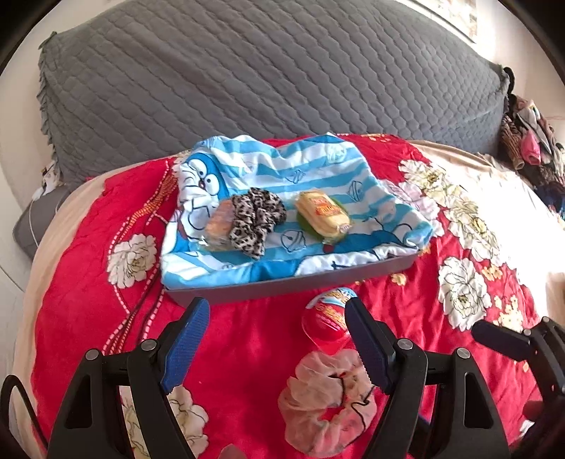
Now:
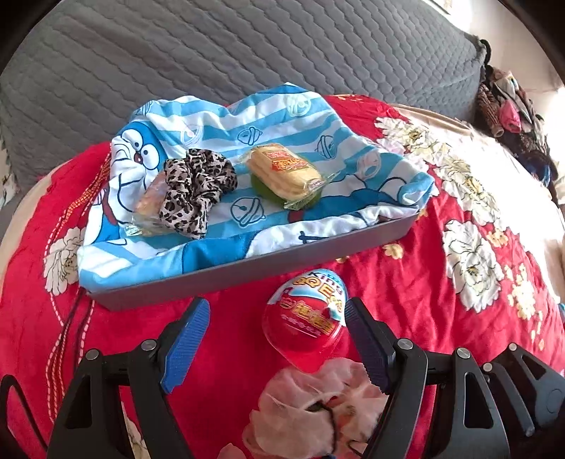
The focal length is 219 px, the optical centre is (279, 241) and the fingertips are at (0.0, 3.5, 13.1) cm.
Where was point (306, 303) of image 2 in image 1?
[332, 308]
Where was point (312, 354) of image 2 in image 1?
[333, 342]
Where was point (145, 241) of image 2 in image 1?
[212, 255]
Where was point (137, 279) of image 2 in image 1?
[215, 283]
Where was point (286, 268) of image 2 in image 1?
[320, 285]
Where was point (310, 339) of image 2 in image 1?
[333, 331]
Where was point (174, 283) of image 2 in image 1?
[241, 289]
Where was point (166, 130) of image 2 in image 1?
[227, 165]
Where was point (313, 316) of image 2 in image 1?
[336, 316]
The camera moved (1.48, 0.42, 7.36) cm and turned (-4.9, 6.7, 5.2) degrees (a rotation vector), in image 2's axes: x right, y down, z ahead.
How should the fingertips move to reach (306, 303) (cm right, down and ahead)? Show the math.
In image 1: (332, 308)
Lens distortion: too large to triangulate
Estimated depth ≈ 12.2 cm
Right of the camera = (x − centre x) × depth ÷ focal length = (306 − 279) × 12.2 ÷ 219 = 1.5 cm
Down from the camera = (y − centre y) × depth ÷ focal length = (303 − 241) × 12.2 ÷ 219 = 3.5 cm
Offset = (right, down, depth) − fingertips = (1.5, 3.5, 12.2) − (0.0, 3.5, 13.1) = (1.5, 0.0, -0.9) cm
Is that point where the fingertips would close? yes
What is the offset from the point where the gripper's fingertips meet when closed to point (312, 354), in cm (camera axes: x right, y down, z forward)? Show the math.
In image 1: (333, 342)
Lens distortion: large, but it has little effect on this depth
With the camera's turn undone = (333, 342) rotated by (4.9, -6.7, -5.2) degrees = (313, 314)
Shift in y = 314 − 354 = -40 px
Pixels from centre = 314 − 241 = 73 px
Depth = (focal length × move down − pixels from centre × move ahead) ÷ shift = (219 × 0.42 − 73 × 7.36) ÷ (-40) = (91.98 − 537.28) ÷ (-40) = -445.3 ÷ (-40) = 11.1 cm
Right of the camera ≈ 1.9 cm
Down from the camera ≈ 6.4 cm
Offset = (right, down, depth) − fingertips = (1.9, 6.4, 11.1) − (0.0, 3.5, 13.1) = (1.9, 2.9, -2.0) cm
Is that point where the fingertips would close? no
